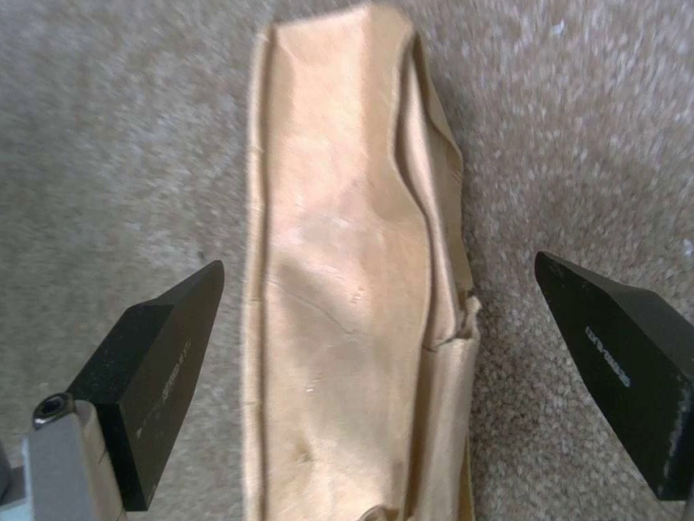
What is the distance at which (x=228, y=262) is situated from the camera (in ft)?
0.632

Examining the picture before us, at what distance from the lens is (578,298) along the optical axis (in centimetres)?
10.5

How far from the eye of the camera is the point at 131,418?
0.077 m

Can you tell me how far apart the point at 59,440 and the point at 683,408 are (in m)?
0.113

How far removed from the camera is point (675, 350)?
0.078 m

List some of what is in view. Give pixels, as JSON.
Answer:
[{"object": "paper bag", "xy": [355, 296]}]

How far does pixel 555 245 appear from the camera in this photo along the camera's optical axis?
163 mm

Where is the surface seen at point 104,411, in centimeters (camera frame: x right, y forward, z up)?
(-4.6, 7.4, -2.1)

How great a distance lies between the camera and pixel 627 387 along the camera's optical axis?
8.7cm

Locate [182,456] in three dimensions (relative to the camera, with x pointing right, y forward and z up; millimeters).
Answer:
(-79, 189, -71)

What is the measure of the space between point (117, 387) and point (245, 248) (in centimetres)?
11.7

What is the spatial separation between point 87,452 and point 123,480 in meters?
0.014

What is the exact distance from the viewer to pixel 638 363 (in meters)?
0.084

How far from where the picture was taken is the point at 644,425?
8.2cm
